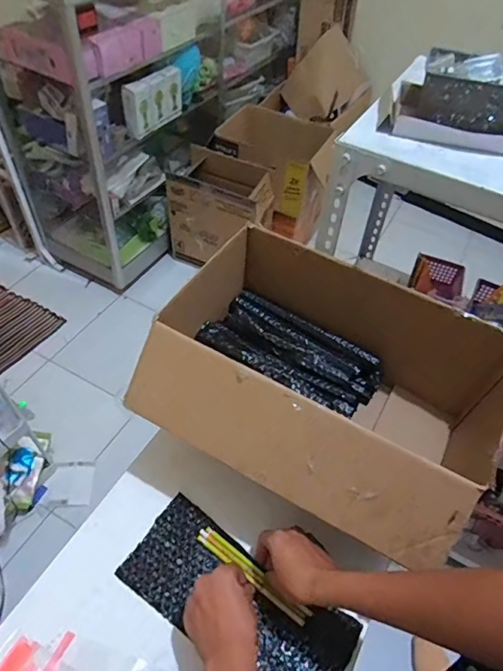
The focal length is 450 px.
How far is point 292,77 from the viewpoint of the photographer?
205.1 cm

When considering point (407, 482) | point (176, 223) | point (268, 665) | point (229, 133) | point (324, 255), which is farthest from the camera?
point (176, 223)

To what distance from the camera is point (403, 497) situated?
0.492m

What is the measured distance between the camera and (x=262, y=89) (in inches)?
79.99

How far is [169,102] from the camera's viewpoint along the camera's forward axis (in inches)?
60.31

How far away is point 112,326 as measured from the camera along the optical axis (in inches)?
68.21

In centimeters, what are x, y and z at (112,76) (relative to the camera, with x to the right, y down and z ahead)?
(-40.1, -74.9, 132.9)

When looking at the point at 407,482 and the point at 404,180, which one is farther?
the point at 404,180

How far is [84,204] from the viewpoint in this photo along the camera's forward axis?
1.589 m

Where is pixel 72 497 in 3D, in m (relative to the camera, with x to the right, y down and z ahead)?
(-0.522, 0.473, 1.332)

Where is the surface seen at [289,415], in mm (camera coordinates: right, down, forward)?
(45, 94, 526)

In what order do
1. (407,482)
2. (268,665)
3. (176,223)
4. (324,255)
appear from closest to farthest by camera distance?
(407,482) → (268,665) → (324,255) → (176,223)

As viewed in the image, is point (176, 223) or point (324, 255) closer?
point (324, 255)

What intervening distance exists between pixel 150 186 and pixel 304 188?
56.1cm

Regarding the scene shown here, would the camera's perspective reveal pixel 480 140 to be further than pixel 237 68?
No

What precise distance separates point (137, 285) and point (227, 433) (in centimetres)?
138.3

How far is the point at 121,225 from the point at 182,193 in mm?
260

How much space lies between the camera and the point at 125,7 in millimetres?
1360

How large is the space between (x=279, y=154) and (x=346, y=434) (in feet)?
4.814

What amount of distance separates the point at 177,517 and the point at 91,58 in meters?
1.186

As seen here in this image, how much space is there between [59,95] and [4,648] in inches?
51.28

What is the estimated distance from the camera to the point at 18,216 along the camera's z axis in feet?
5.981

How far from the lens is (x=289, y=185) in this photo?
67.29 inches
